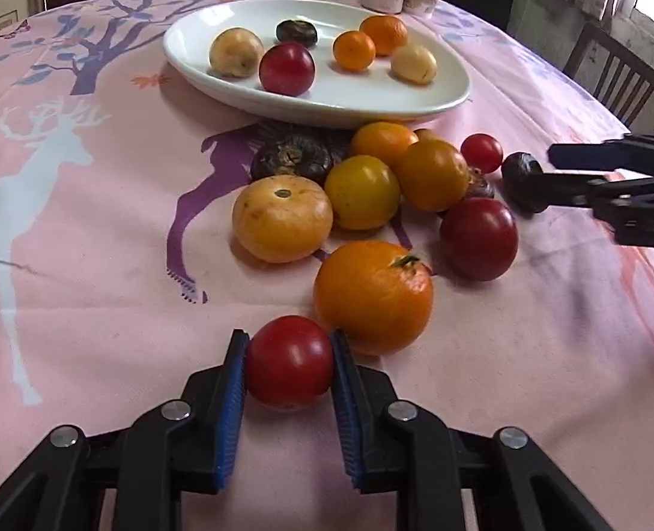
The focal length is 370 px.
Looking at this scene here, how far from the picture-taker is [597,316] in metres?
0.18

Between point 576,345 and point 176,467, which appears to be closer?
point 176,467

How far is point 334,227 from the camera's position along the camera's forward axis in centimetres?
18.3

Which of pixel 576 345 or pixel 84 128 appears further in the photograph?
pixel 84 128

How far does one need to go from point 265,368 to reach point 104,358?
0.235ft

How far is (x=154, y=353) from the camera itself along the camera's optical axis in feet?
0.43

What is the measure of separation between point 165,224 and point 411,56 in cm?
24.1

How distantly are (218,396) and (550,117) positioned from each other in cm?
40.9

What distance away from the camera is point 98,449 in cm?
6.3

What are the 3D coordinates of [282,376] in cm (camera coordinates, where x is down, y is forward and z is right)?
(3.2, 10.3, -1.2)

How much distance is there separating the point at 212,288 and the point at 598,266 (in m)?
0.24

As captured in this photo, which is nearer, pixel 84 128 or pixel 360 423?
pixel 360 423

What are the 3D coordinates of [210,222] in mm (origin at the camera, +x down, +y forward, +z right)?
(-21, 174, -57)

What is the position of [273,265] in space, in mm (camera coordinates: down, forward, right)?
(0, 165, -24)

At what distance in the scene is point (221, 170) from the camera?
198 mm

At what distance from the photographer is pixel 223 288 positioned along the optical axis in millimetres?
154

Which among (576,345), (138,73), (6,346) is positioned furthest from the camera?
(138,73)

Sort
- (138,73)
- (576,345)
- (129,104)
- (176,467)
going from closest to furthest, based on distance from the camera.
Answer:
(176,467) → (576,345) → (129,104) → (138,73)

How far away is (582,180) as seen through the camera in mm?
157

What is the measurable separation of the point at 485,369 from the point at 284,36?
0.31 metres

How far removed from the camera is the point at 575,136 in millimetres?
317

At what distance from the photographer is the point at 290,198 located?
153 millimetres

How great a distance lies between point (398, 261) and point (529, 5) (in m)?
1.83
